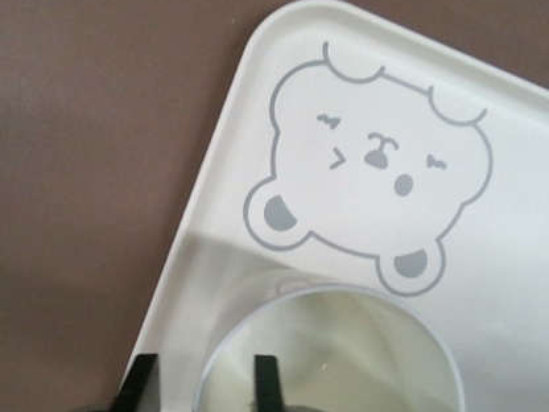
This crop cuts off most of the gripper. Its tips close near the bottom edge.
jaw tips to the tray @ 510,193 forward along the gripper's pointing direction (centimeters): 6.8
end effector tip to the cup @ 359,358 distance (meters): 0.075
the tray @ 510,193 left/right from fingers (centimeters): 13.2 right
